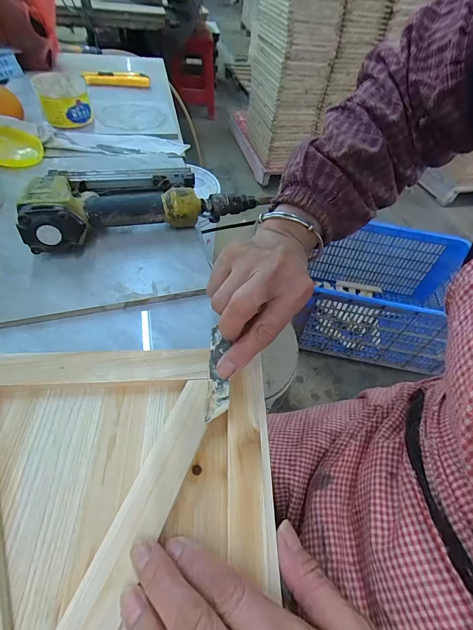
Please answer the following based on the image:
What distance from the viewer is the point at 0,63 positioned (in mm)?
611

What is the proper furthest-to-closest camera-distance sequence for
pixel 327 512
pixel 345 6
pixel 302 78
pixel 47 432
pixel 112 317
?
pixel 302 78 > pixel 345 6 > pixel 112 317 > pixel 327 512 > pixel 47 432

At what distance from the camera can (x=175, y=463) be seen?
0.647ft

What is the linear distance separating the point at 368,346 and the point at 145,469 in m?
0.998

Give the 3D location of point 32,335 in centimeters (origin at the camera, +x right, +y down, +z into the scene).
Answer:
(-17.4, 1.8, 26.3)

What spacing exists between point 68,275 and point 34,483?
188 mm

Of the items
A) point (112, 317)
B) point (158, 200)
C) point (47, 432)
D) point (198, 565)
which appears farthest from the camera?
point (158, 200)

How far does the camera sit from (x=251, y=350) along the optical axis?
21.7 centimetres

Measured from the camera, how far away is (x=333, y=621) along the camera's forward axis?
14.8cm

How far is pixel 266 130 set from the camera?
5.289 ft

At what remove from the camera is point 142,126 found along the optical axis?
0.530 meters

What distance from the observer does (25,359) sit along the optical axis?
0.764 ft

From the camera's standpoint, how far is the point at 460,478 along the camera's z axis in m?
0.182

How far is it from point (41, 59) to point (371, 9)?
135.4cm

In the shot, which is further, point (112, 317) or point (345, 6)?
point (345, 6)

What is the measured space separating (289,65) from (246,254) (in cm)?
156.0

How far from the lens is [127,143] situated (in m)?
0.494

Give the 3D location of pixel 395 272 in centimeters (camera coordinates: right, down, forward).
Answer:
(64.5, -17.1, 125.3)

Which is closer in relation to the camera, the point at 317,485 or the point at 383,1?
the point at 317,485

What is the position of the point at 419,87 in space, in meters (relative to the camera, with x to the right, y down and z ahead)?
(0.141, -0.175, 0.237)

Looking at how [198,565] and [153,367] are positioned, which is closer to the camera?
[198,565]

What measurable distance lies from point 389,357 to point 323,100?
1299mm

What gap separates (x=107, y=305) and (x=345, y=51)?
1704 millimetres
